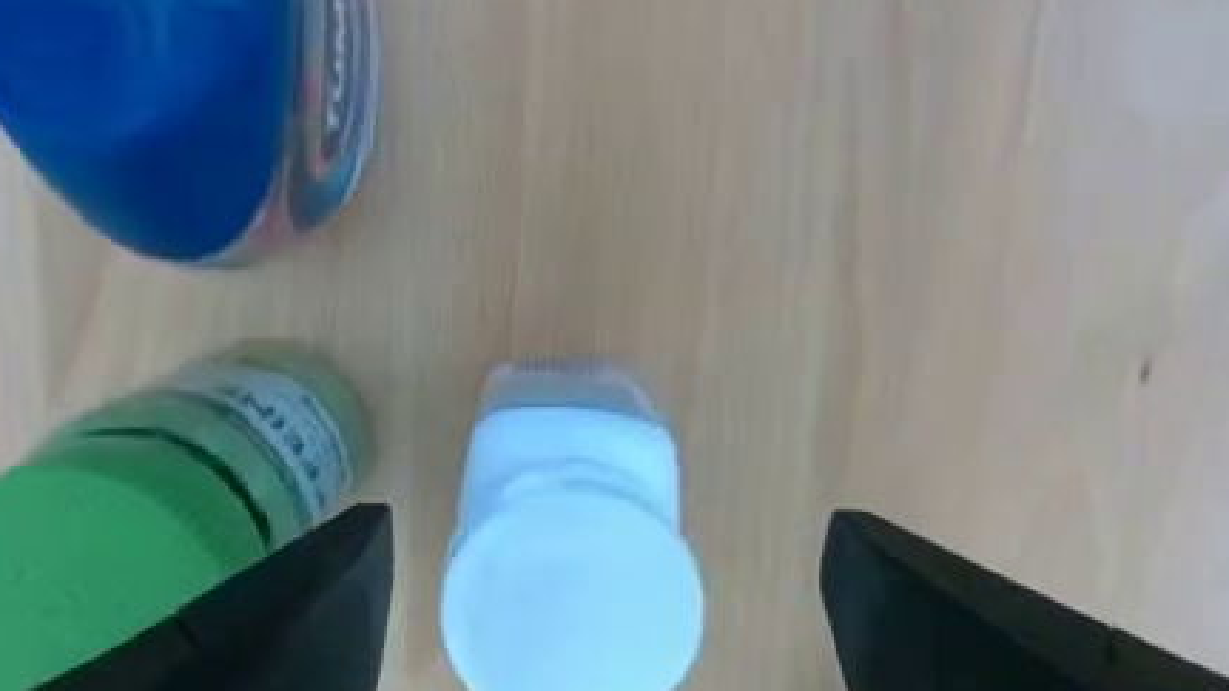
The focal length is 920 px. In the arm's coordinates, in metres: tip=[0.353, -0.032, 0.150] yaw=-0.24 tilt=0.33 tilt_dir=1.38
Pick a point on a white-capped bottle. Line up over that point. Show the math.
White-capped bottle: pixel (573, 587)
Spot straight below the gripper: (601, 522)
Error right in the picture: about -0.004 m
Error up in the picture: about -0.009 m
Picture right, in the arm's axes = (cos(yaw), sin(yaw)) = (cos(-0.24), sin(-0.24)) = (0.971, -0.238)
Picture up, in the arm's axes = (-sin(yaw), cos(yaw)) = (0.238, 0.971)
Move = error right * picture right + error up * picture up = -0.004 * (0.971, -0.238) + (-0.009) * (0.238, 0.971) = (-0.006, -0.008) m
Goal = tip + move = (0.353, -0.032) + (-0.006, -0.008) = (0.347, -0.040) m
Length of the move = sqrt((-0.006)^2 + (-0.008)^2) = 0.010 m
Lined up before moving (within 0.02 m)? 0.010 < 0.02, so yes
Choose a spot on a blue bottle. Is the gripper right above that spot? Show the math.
Blue bottle: pixel (163, 15)
Spot straight below the gripper: (601, 522)
Error right in the picture: about -0.055 m
Error up in the picture: about 0.067 m
Picture right, in the arm's axes = (cos(yaw), sin(yaw)) = (cos(-0.24), sin(-0.24)) = (0.971, -0.238)
Picture up, in the arm's axes = (-sin(yaw), cos(yaw)) = (0.238, 0.971)
Move = error right * picture right + error up * picture up = -0.055 * (0.971, -0.238) + 0.067 * (0.238, 0.971) = (-0.037, 0.078) m
Goal = tip + move = (0.353, -0.032) + (-0.037, 0.078) = (0.316, 0.046) m
Length of the move = sqrt((-0.037)^2 + 0.078^2) = 0.086 m
Lined up (within 0.02 m)? 0.086 >= 0.02, so no
